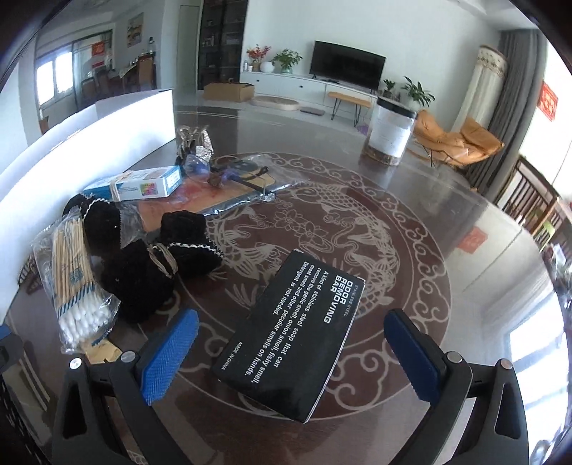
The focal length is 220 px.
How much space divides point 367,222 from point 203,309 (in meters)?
0.200

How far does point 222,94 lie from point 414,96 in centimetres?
243.8

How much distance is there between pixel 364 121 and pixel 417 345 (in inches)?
109.86

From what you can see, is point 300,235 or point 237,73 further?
point 237,73

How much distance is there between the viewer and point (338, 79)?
2154 millimetres

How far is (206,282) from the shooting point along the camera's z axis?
172 millimetres

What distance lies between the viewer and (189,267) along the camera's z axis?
16.1 centimetres

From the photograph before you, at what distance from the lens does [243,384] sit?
99 mm

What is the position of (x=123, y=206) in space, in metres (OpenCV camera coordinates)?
(-0.192, -0.045, 0.197)

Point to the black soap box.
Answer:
(290,336)

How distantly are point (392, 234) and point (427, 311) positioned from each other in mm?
102

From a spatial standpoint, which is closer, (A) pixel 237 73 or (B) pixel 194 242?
(B) pixel 194 242

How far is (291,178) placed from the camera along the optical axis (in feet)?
0.936

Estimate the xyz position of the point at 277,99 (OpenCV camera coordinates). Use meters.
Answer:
(-0.151, -1.827, 2.329)

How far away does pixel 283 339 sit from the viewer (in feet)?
0.395

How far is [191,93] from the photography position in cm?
272.7

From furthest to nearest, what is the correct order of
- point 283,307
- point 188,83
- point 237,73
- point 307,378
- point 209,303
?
point 188,83
point 237,73
point 209,303
point 283,307
point 307,378

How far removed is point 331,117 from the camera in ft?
7.477
